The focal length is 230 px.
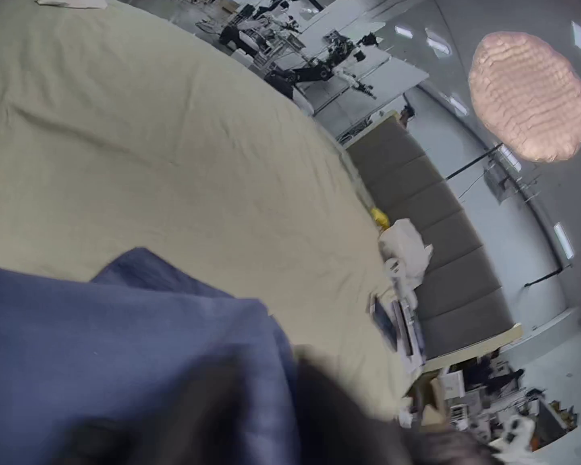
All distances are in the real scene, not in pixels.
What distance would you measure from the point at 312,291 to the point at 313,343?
74mm

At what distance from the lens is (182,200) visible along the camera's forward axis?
0.205 meters

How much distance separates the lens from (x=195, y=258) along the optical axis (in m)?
0.185

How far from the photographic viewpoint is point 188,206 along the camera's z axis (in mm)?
208

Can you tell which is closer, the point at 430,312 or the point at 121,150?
the point at 121,150

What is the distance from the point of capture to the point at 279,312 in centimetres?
23.0

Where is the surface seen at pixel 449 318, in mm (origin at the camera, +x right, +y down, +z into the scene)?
(573, 291, 653)

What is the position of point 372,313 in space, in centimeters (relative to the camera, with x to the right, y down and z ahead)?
(16.7, 15.9, 42.0)

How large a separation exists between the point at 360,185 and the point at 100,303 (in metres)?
0.948

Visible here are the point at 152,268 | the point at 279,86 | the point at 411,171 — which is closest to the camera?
the point at 152,268

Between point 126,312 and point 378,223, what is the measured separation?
0.857 m

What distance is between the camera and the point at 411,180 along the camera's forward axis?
0.905m

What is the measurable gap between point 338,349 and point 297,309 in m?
0.092

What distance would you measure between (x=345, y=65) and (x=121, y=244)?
8.997 feet

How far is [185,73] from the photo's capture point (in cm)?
34.9

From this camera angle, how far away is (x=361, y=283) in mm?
450

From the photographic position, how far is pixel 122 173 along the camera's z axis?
0.535 ft

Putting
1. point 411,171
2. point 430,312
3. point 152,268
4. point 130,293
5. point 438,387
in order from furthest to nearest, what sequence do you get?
point 438,387
point 411,171
point 430,312
point 152,268
point 130,293

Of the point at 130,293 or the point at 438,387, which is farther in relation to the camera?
the point at 438,387

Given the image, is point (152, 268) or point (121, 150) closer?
point (152, 268)

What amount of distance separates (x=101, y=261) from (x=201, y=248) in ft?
0.297

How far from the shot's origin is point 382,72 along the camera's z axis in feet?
8.515

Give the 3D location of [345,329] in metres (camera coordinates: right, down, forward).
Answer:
(0.085, 0.144, 0.317)
